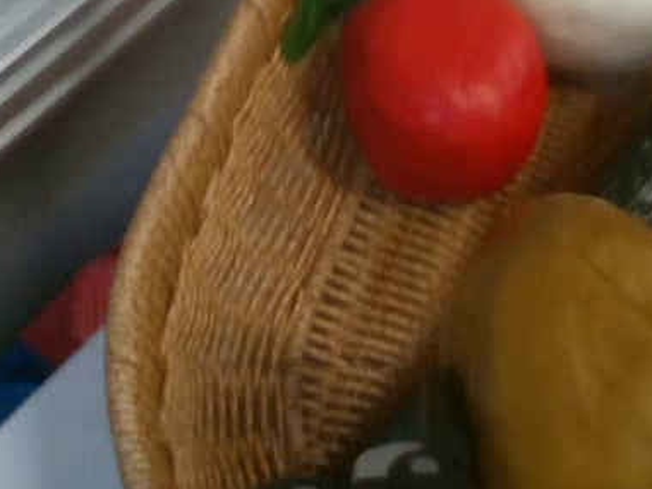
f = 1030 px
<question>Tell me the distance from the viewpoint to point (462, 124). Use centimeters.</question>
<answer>33.1 centimeters</answer>
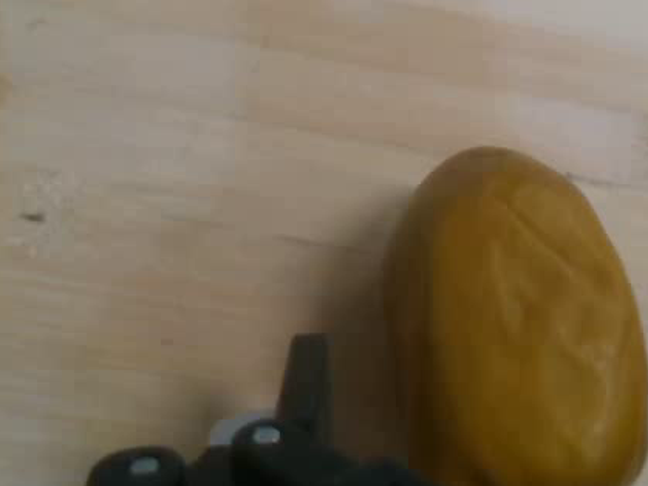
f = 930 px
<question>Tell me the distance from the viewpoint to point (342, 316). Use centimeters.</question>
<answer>23.6 centimeters</answer>
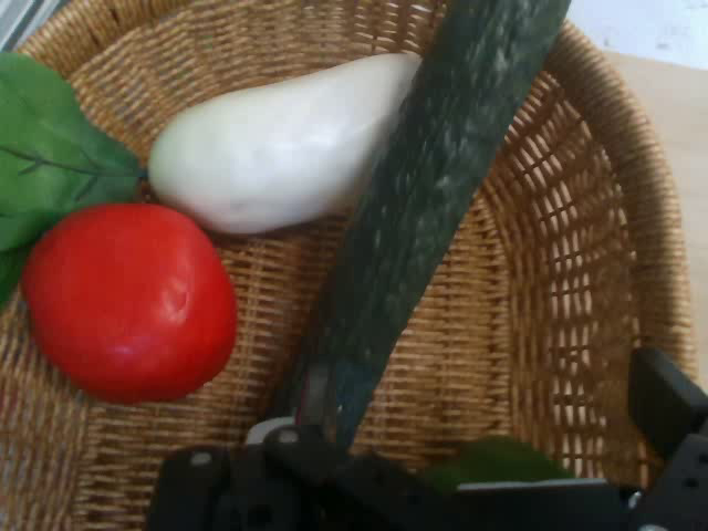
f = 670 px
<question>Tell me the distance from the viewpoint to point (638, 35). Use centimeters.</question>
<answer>33.9 centimeters</answer>
